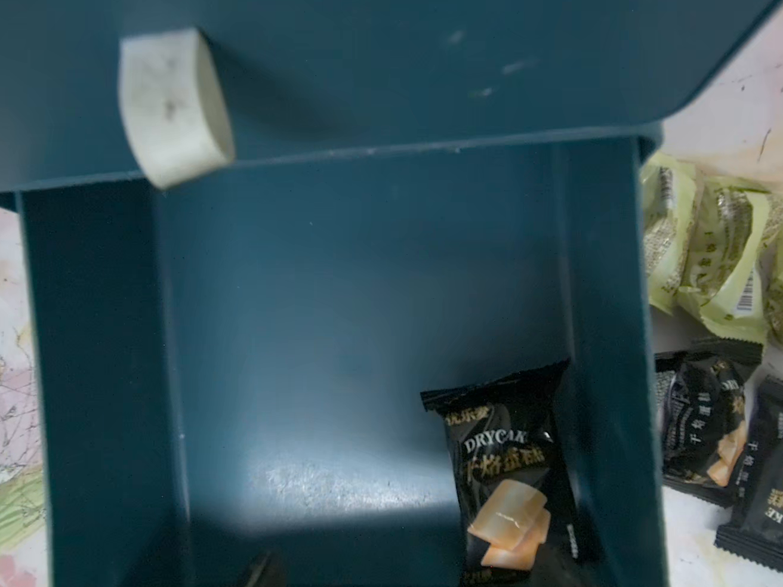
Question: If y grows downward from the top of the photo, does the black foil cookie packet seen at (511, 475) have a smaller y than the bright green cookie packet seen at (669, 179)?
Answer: no

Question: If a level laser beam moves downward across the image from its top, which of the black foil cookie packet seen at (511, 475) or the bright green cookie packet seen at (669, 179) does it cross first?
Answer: the bright green cookie packet

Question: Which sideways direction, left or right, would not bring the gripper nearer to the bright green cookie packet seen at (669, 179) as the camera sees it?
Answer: left

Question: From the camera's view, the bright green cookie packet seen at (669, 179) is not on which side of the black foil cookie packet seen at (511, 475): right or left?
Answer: left

